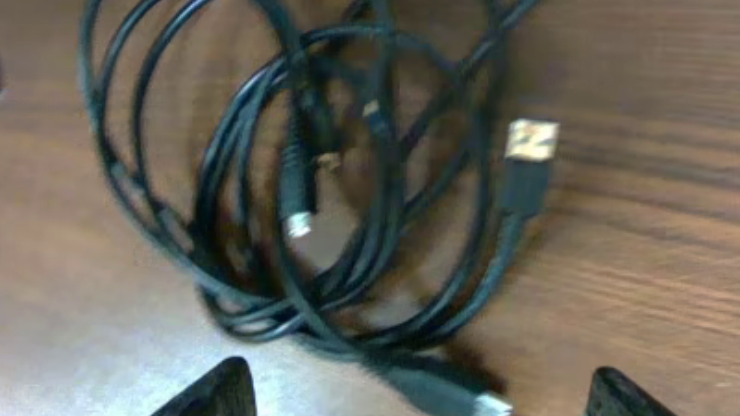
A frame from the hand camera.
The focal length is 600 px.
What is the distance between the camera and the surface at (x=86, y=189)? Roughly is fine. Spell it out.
three hundred sixty millimetres
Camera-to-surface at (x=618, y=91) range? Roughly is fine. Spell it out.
one hundred ninety millimetres
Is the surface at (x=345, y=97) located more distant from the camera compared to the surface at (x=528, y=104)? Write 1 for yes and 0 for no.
1
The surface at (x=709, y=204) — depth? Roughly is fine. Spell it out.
one hundred seventy millimetres
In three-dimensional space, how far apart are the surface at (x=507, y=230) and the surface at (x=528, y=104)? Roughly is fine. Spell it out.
forty-seven millimetres
